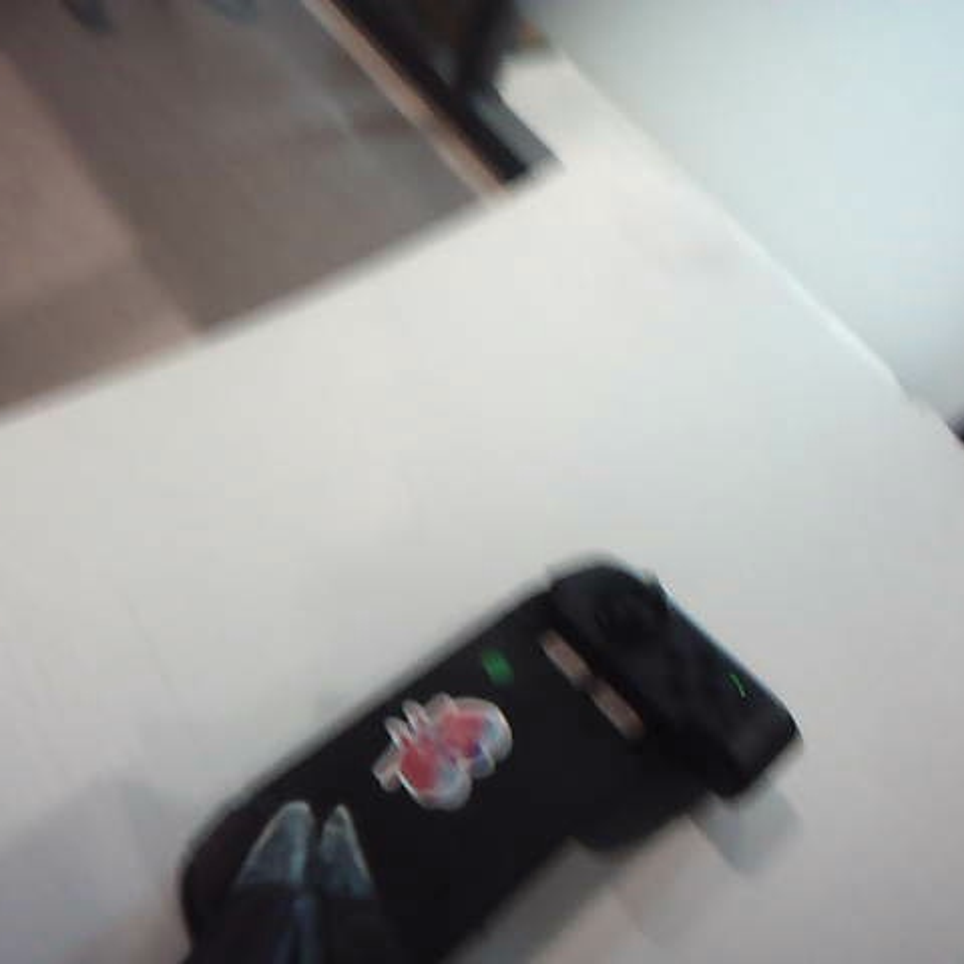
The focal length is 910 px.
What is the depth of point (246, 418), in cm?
40.4
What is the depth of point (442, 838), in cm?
29.7
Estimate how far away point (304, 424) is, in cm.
41.1
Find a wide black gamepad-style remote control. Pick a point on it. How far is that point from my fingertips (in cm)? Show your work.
Where the fingertips would meet: at (313, 850), depth ≈ 9.5 cm
Wide black gamepad-style remote control: at (489, 796), depth ≈ 31.1 cm
Forward = object depth - fingertip depth = 31.1 - 9.5 = 21.6 cm
Right of the fingertips ≈ 3.9 cm
Down from the fingertips ≈ 6.8 cm
Straight-line distance = sqrt(forward^2 + right^2 + down^2) = sqrt(21.6^2 + 3.9^2 + 6.8^2) = 23.0 cm
